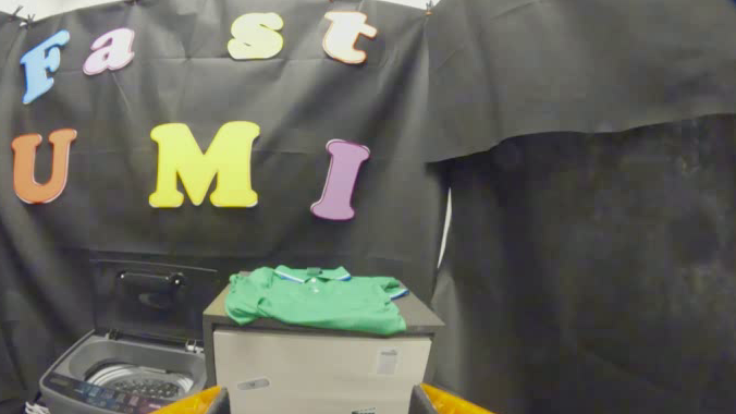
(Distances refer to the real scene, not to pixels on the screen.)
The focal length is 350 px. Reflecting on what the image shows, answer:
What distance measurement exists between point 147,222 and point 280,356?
788 millimetres

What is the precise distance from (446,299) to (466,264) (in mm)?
161

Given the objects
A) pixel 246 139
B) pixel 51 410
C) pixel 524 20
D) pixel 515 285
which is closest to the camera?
pixel 51 410

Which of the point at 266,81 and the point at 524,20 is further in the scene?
the point at 266,81

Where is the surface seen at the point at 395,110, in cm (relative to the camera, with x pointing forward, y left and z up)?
(116.0, -10.1, 38.0)

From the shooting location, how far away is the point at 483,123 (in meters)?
0.842

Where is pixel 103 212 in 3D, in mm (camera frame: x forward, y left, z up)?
(928, 869, 11)

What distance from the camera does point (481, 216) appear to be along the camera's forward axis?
0.977 m

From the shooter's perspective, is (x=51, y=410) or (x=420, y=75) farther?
(x=420, y=75)

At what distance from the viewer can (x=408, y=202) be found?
1.140 m

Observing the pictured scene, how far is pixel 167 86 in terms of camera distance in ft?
3.176

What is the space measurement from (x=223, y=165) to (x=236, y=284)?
1.926 ft

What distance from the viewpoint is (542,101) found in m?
0.628

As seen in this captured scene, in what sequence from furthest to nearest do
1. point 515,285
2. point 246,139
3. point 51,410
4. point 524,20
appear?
point 246,139
point 515,285
point 524,20
point 51,410

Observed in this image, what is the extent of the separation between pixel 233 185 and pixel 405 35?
883 mm

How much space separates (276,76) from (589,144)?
940 mm

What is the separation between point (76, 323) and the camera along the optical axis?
0.895 m

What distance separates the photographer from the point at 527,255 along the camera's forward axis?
783 millimetres

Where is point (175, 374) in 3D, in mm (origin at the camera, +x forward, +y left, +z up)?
(652, 454, -448)

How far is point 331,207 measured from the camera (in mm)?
1120

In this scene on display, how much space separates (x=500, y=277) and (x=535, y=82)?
569mm

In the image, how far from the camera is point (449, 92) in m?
1.011
